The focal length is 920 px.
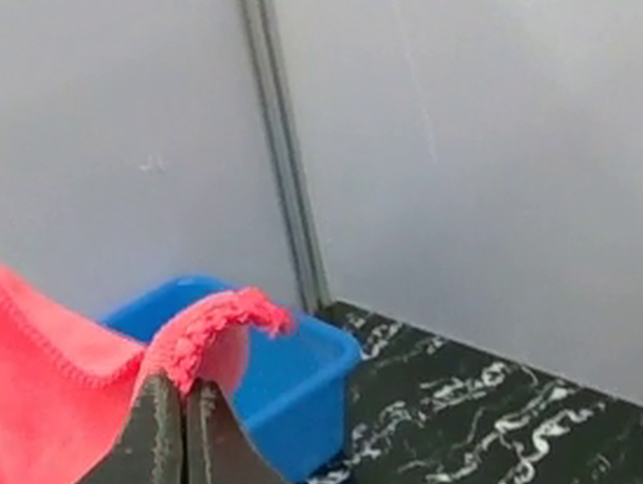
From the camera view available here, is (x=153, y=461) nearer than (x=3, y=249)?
Yes

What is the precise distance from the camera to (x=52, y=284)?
99.5cm

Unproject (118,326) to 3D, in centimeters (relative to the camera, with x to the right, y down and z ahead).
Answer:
(-23.7, 9.8, 104.4)

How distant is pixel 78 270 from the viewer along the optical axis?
3.324ft

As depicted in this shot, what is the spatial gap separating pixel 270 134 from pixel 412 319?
29.2 centimetres

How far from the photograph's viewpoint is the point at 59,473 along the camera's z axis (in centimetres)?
16.8

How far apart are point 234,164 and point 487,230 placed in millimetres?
320

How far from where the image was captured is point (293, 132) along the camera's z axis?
1158 mm

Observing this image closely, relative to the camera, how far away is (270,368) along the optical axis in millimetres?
1034

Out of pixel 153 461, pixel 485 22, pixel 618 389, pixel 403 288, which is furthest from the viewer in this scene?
pixel 403 288

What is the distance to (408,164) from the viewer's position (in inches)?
41.28

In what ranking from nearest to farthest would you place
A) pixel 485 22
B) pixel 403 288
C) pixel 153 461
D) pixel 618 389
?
1. pixel 153 461
2. pixel 485 22
3. pixel 618 389
4. pixel 403 288

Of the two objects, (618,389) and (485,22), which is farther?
(618,389)

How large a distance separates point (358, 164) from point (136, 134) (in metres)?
0.265

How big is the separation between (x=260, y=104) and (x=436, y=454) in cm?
47.3

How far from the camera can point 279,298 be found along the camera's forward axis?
1.240 m

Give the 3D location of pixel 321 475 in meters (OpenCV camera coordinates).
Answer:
(-0.001, 0.240, 0.940)

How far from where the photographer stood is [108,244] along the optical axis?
3.399 feet

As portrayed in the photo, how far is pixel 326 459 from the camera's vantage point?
0.949 metres

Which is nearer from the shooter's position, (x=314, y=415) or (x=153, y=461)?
(x=153, y=461)

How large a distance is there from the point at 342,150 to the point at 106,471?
1.027 m

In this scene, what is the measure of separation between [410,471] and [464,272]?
250 mm

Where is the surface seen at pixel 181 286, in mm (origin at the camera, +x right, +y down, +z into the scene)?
(-169, 54, 1090)
